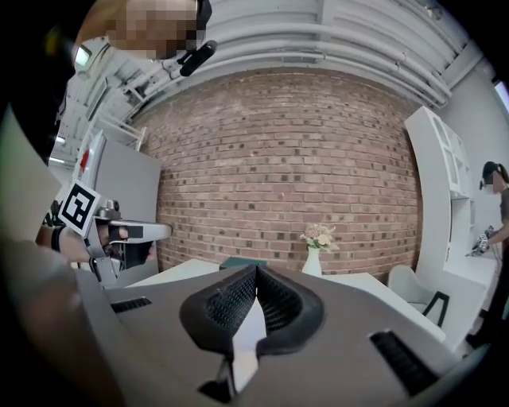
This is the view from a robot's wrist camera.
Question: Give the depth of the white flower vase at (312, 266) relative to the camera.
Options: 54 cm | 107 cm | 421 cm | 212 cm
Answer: 54 cm

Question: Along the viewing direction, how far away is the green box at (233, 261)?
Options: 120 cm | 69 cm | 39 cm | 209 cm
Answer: 69 cm

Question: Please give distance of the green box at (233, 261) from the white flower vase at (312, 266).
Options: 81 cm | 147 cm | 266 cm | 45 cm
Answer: 45 cm

